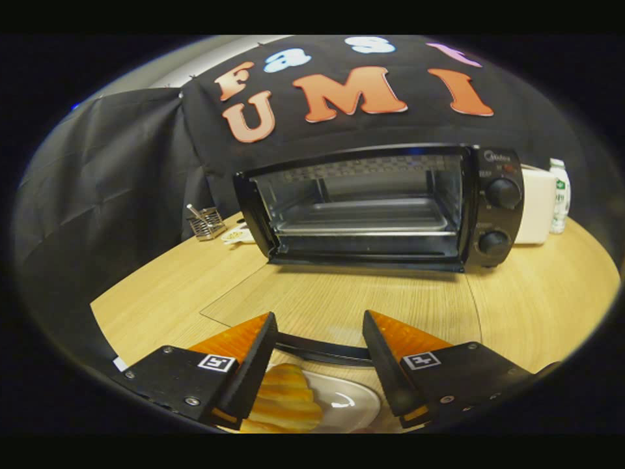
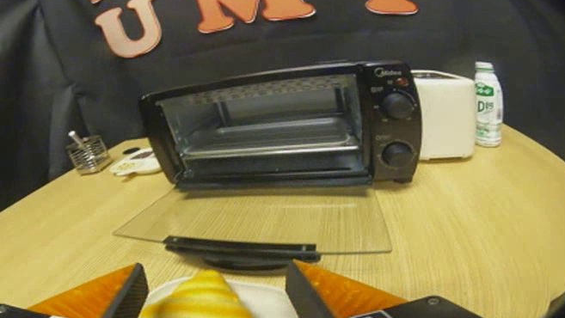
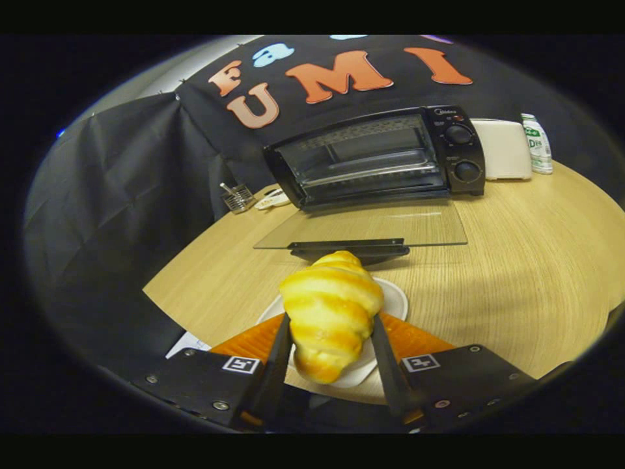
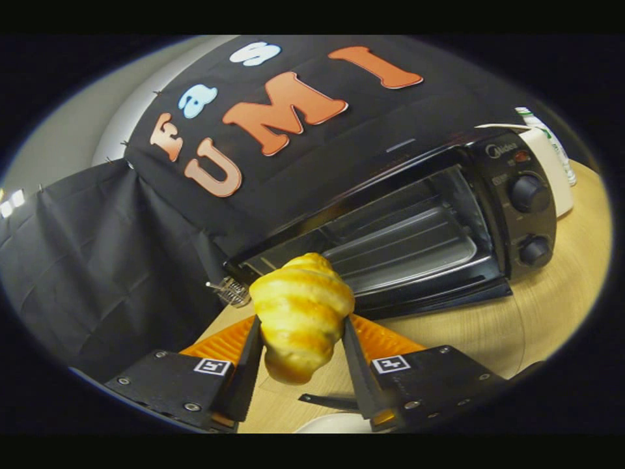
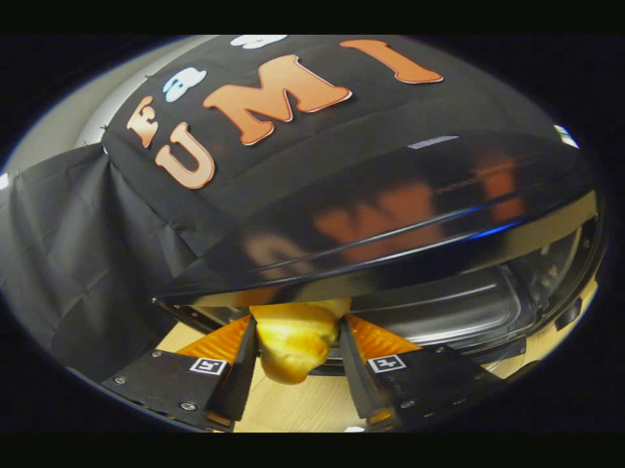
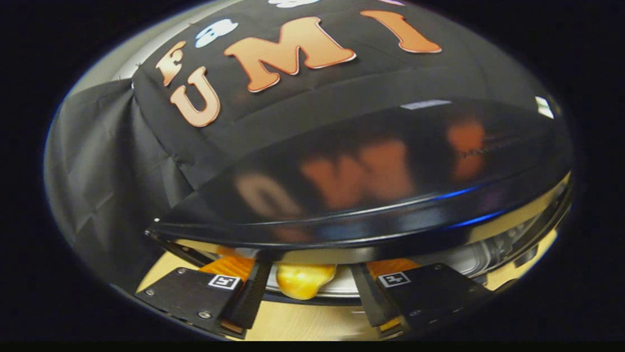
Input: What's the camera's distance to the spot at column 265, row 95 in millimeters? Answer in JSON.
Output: {"value_mm": 564}
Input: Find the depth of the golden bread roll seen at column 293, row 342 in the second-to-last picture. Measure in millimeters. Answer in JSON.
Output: {"value_mm": 107}
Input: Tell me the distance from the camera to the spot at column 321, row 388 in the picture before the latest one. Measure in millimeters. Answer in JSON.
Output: {"value_mm": 173}
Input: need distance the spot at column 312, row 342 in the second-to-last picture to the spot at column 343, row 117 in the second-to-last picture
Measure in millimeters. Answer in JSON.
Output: {"value_mm": 580}
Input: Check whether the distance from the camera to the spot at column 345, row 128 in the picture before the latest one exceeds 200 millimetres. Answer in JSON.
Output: {"value": true}
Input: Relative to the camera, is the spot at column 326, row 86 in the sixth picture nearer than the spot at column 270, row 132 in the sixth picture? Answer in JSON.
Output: {"value": true}
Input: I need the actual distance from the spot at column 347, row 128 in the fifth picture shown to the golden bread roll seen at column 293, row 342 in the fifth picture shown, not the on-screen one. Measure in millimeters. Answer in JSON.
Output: {"value_mm": 574}
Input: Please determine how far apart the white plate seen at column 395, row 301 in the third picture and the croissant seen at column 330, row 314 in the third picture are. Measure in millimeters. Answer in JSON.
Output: {"value_mm": 117}
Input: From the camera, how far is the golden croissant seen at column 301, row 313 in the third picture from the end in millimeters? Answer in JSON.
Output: {"value_mm": 113}
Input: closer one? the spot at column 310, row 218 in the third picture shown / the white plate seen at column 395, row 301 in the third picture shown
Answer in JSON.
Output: {"value": "white plate seen at column 395, row 301 in the third picture shown"}
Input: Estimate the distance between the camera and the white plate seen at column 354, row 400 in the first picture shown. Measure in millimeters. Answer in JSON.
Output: {"value_mm": 121}
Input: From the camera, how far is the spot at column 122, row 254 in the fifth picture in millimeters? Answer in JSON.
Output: {"value_mm": 720}
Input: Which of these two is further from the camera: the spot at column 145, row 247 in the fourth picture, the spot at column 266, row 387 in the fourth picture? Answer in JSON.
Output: {"value": "spot at column 145, row 247 in the fourth picture"}
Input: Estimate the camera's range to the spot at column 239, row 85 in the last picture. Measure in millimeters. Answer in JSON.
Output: {"value_mm": 555}
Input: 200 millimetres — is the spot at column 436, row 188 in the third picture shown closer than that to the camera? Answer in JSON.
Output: {"value": false}
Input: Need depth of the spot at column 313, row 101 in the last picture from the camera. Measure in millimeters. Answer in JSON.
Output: {"value_mm": 548}
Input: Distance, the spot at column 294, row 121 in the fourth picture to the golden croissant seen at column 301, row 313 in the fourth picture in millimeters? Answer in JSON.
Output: {"value_mm": 711}
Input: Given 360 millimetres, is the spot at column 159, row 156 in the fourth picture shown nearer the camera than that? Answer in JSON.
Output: {"value": false}
